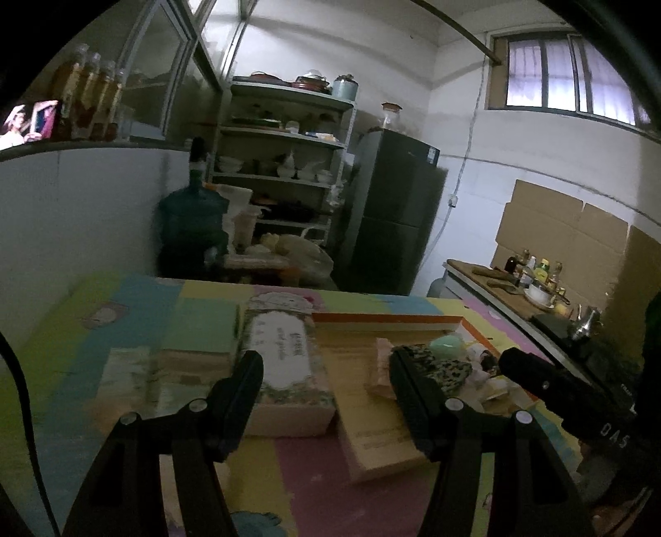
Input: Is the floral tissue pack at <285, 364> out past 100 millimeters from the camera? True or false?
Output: true
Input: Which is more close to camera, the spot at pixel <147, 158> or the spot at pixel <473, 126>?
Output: the spot at pixel <147, 158>
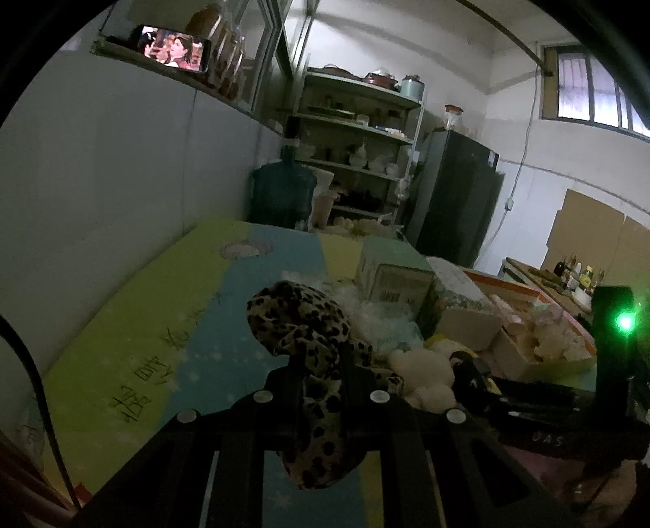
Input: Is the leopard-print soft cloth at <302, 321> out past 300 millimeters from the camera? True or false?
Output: false
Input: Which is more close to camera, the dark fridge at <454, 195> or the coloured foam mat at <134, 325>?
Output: the coloured foam mat
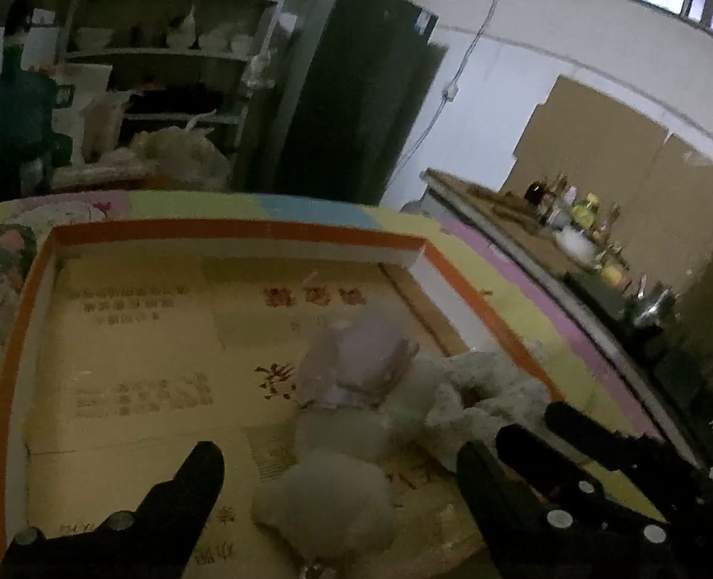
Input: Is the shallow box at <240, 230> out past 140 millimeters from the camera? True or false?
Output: true
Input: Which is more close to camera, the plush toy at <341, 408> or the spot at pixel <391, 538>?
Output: the spot at pixel <391, 538>
